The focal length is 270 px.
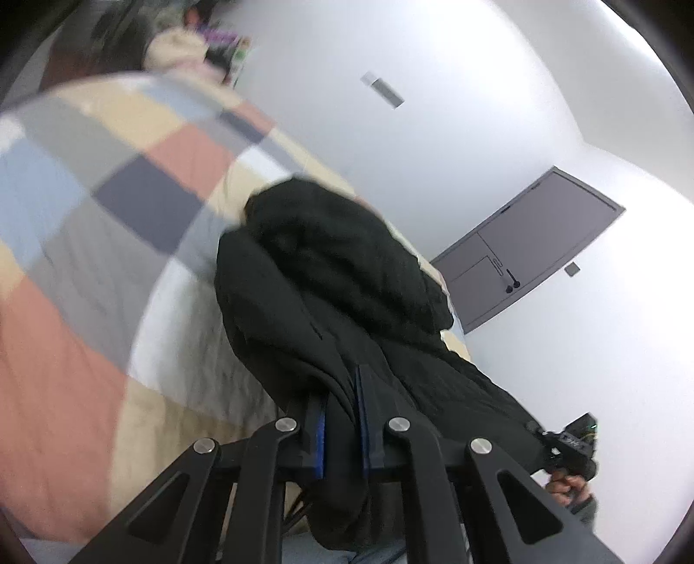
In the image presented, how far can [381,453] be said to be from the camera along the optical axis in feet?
0.225

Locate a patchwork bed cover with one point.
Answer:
[87,243]

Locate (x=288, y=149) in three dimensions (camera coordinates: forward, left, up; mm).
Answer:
(857, 210, 576)

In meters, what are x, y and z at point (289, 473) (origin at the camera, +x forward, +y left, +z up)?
(0.064, 0.016, -0.048)

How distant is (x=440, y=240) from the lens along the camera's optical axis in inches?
88.69

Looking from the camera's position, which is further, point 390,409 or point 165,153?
point 165,153

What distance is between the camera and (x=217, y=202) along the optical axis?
42.7 cm

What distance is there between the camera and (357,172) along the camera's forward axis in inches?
74.12

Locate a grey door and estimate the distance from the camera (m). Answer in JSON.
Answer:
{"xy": [534, 247], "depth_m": 1.541}

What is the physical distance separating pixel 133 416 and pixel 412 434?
24.7 cm

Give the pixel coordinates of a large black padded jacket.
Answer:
(330, 278)

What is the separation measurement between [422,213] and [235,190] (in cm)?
190.8

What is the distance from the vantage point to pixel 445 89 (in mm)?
1385

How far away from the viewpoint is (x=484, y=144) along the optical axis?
1.642 metres

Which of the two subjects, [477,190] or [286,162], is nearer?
[286,162]

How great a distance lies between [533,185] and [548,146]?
43.2 centimetres

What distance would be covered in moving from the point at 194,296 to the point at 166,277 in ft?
0.149

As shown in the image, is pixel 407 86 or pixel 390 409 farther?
pixel 407 86

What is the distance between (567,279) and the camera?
122.9cm

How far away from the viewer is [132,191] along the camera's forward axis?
28.6 cm
